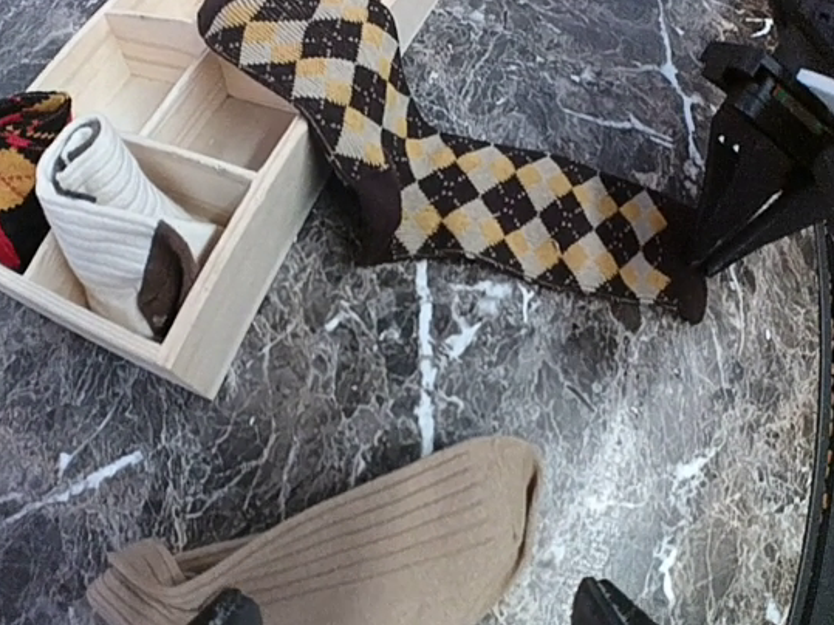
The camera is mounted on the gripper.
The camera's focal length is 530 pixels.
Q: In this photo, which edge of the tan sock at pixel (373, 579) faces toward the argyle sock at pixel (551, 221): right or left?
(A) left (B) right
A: B
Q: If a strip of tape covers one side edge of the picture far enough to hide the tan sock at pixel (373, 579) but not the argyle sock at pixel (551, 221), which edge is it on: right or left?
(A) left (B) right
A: A
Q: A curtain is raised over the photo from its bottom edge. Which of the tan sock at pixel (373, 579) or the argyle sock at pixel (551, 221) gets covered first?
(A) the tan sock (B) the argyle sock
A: A
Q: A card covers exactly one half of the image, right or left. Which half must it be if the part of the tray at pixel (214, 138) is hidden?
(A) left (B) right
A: A
